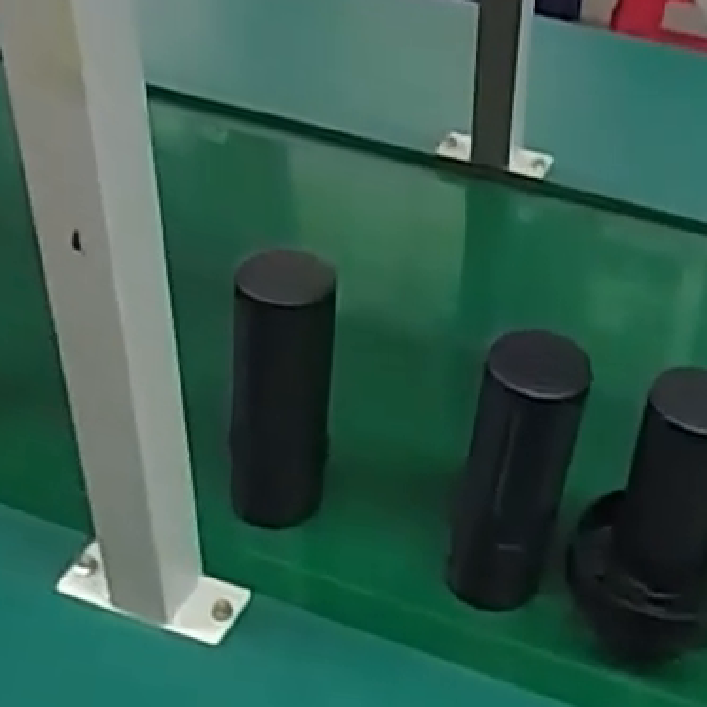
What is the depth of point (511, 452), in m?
0.632
